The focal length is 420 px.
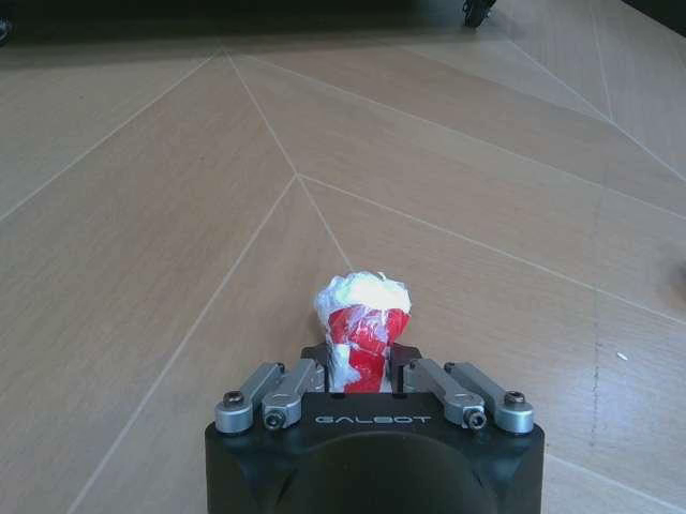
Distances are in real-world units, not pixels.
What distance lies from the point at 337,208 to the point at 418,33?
0.35m

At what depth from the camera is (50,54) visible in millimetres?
366

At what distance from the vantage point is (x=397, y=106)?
0.42m

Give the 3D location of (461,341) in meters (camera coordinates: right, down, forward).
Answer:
(0.078, 0.051, 0.263)

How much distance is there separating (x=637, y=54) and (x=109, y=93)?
75.0cm

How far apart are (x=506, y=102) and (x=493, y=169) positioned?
0.14 m

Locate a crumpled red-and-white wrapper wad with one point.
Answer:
(363, 322)

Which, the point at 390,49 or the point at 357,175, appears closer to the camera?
the point at 357,175

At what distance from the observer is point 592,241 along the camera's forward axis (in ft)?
1.14

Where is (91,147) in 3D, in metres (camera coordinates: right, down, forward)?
(-0.181, -0.084, 0.307)

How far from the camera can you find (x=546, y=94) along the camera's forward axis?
0.50 meters

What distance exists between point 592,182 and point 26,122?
487 millimetres

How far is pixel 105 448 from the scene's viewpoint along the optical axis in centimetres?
19.3

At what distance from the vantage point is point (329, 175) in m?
0.34

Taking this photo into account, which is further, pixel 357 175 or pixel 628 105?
pixel 628 105

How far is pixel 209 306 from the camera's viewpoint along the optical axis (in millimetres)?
246

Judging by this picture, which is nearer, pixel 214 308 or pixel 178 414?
pixel 178 414

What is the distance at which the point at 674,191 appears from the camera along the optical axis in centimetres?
42.1
